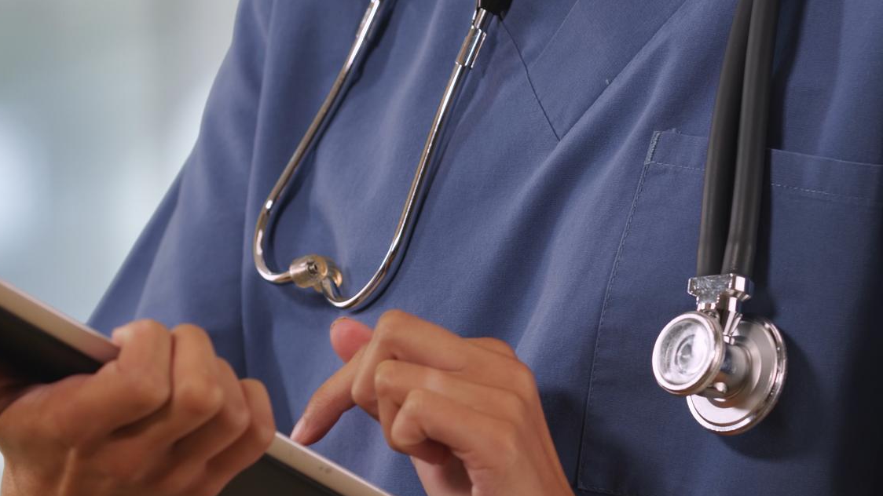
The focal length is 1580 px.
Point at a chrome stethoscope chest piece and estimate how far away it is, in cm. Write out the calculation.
Position in the image: (721, 358)
Edges: (702, 277), (739, 432)
Span in the image = √((739 − 702)² + (432 − 277)²) = 159 px
Actual span ≈ 5.3 cm
Depth = focal length × actual span ÷ span in the image = 1580 × 5.3 ÷ 159 = 52.7 cm
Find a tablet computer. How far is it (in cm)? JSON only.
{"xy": [38, 348], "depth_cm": 45.2}
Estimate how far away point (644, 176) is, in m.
0.576
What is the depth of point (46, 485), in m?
0.498
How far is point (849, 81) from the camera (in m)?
0.549
